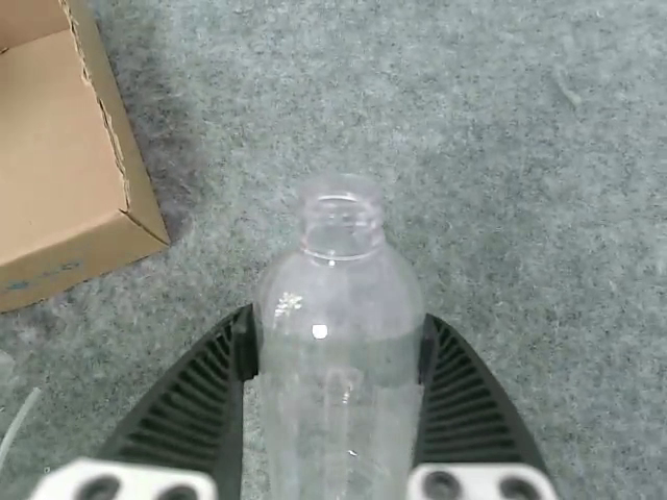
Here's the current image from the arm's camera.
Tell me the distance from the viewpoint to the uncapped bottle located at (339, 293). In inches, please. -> 5.3 inches.
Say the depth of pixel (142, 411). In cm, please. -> 9.0 centimeters.
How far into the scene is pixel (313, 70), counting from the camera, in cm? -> 27.7 centimeters.
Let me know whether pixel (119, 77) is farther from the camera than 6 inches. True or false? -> True.
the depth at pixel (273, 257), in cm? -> 24.5 centimeters.
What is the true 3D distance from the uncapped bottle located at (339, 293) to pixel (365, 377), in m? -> 0.026 meters.
